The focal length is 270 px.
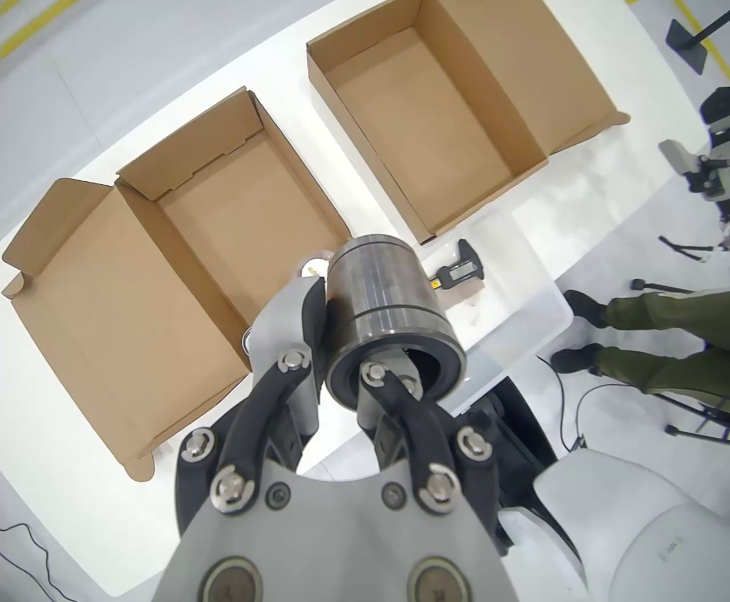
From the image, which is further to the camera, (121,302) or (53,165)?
(53,165)

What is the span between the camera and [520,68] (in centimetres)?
39.5

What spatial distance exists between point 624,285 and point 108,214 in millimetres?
1901

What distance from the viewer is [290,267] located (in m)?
0.424

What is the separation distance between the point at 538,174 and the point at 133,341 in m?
0.690

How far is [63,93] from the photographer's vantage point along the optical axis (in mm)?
1112

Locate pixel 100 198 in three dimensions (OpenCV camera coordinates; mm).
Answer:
(-322, -139, 339)

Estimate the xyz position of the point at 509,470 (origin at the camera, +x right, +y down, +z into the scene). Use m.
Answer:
(0.523, 0.529, 0.839)

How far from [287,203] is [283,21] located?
4.507ft

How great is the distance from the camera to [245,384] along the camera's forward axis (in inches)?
16.72

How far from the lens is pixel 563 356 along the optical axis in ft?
3.887

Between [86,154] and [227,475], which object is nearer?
[227,475]

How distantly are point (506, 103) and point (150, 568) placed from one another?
0.944m

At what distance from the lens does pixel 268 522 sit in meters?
0.055

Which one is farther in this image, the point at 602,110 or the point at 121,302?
the point at 602,110

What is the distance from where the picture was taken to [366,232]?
1.423 feet

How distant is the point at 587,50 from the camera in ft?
1.495

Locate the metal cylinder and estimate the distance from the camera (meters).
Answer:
(390, 289), 0.120 meters
